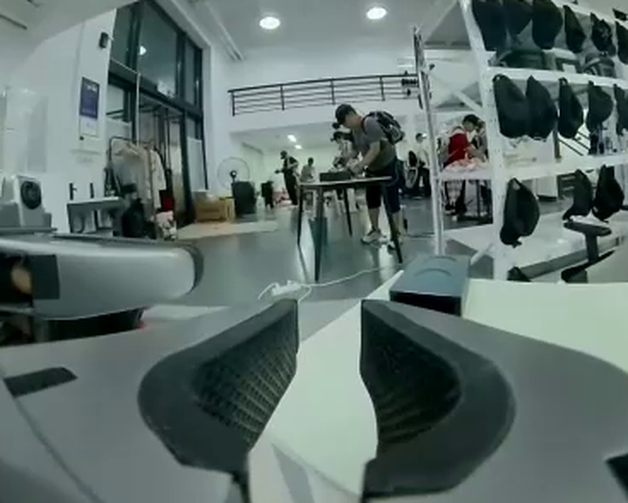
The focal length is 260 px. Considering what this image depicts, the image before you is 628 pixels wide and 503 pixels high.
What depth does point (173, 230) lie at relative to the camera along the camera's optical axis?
12.324 ft

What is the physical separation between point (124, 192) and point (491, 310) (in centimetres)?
386.6

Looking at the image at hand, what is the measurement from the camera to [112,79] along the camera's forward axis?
2688 mm

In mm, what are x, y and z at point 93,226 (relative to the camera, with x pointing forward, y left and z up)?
(2474, 2479, 127)

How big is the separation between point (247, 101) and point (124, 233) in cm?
416.3

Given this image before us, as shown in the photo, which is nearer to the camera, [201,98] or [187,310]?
[187,310]

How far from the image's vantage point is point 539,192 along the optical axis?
3.528 meters

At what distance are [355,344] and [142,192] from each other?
3.699m

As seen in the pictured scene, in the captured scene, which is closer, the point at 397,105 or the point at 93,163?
the point at 93,163

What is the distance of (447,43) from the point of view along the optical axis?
3.743 ft

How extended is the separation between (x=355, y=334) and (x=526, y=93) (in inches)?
43.88

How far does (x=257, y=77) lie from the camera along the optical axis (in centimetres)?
509.2

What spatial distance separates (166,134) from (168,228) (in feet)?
6.407

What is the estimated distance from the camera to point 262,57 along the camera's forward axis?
4913mm

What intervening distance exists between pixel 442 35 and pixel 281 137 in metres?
5.060

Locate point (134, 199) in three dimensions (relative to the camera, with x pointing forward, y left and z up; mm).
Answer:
(3158, 2478, 586)

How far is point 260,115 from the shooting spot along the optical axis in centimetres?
540.1

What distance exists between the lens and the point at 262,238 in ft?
11.912

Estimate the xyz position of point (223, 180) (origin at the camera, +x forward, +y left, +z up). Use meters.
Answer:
(5.630, 2.099, 1.548)

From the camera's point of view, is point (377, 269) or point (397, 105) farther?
point (397, 105)

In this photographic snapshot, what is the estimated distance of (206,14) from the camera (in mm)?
3779

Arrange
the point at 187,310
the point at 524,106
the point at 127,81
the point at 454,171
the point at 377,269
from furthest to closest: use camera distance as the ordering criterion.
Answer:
the point at 127,81 > the point at 377,269 > the point at 187,310 > the point at 454,171 > the point at 524,106

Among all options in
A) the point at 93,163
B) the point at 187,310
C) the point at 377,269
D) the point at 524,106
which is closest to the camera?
the point at 524,106
